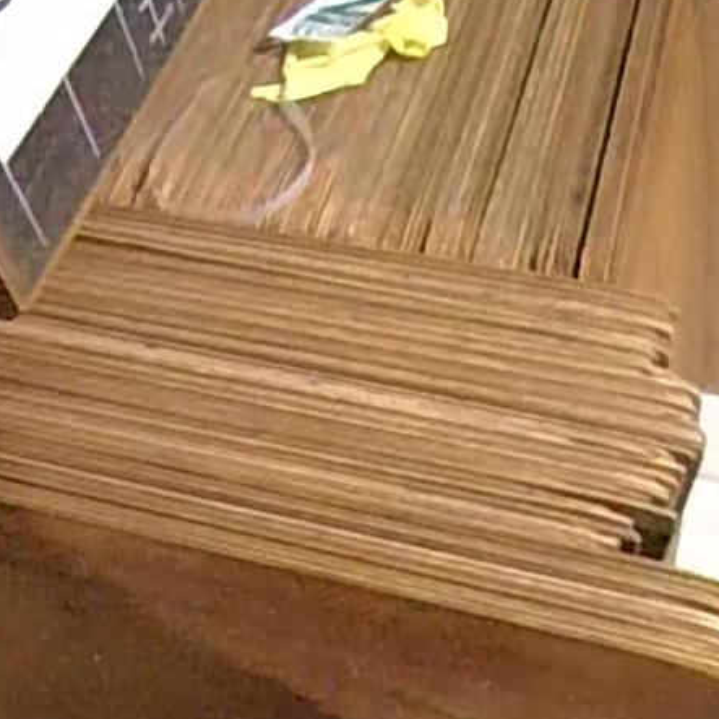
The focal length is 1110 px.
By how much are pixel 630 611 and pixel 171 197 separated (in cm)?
44.9

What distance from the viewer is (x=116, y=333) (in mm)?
747

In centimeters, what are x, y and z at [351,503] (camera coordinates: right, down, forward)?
(-0.5, 8.7, 66.4)

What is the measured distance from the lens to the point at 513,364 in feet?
2.397

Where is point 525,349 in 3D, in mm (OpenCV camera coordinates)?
(108, -6, 737)

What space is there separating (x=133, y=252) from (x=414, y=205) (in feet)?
0.695

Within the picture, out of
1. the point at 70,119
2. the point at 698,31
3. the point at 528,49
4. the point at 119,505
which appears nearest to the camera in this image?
the point at 119,505

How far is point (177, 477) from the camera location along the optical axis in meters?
0.674

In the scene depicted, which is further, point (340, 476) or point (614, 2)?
point (614, 2)

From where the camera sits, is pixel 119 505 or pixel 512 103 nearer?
pixel 119 505

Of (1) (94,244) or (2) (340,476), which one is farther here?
(1) (94,244)

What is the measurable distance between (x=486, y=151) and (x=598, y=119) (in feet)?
0.362

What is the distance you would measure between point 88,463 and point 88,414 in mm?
40

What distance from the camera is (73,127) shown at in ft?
2.625

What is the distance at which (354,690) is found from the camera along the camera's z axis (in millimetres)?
700

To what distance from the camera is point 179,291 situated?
77.6 cm

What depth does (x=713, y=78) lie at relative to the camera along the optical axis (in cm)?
128.7

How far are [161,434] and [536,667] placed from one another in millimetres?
267

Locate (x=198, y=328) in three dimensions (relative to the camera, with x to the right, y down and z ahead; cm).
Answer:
(-11.0, -2.1, 75.1)

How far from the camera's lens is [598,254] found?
0.804m

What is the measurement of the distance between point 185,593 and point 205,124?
0.405m

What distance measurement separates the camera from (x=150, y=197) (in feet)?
2.759

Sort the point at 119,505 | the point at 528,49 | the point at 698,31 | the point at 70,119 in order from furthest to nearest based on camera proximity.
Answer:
the point at 698,31 > the point at 528,49 > the point at 70,119 > the point at 119,505
